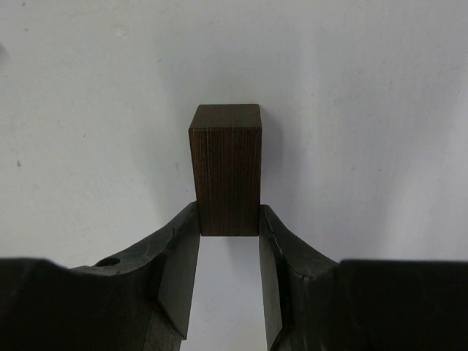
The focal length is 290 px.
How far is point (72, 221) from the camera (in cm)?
18.2
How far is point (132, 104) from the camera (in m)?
0.139
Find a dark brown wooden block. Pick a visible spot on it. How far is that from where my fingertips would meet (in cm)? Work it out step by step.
Where the fingertips would meet: at (229, 209), depth: about 14.9 cm
Dark brown wooden block: at (224, 131), depth: about 11.7 cm
Ahead = object depth - fingertip depth = 11.7 - 14.9 = -3.2 cm
Right of the fingertips: about -0.1 cm
Down from the fingertips: about -3.6 cm
Distance = sqrt(ahead^2 + right^2 + down^2) = sqrt((-3.2)^2 + (-0.1)^2 + (-3.6)^2) = 4.8 cm
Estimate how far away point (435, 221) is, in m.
0.176
